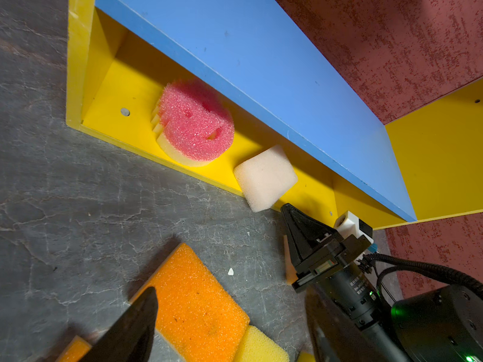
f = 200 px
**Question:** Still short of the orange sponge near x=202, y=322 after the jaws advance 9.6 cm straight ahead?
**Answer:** no

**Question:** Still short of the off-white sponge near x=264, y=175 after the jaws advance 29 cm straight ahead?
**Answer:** no

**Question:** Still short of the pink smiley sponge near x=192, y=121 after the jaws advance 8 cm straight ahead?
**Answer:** yes

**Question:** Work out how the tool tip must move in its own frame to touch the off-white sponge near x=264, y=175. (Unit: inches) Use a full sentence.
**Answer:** It's 2.0 in to the right, 1.6 in down and 8.1 in forward.

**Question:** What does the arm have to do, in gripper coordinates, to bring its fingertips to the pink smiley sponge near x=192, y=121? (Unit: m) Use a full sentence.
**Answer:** Move 0.043 m to the left, 0.037 m up and 0.183 m forward.

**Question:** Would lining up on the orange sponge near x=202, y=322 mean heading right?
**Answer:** no

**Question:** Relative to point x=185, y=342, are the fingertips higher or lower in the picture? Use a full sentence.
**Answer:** In the picture, the fingertips appear higher than point x=185, y=342.

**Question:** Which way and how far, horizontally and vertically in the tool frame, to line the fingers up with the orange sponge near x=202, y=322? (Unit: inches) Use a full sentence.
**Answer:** It's 1.1 in to the left and 4.8 in down in the gripper's frame.

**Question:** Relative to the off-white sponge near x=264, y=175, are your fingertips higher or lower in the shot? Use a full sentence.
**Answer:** The fingertips are lower in the shot.

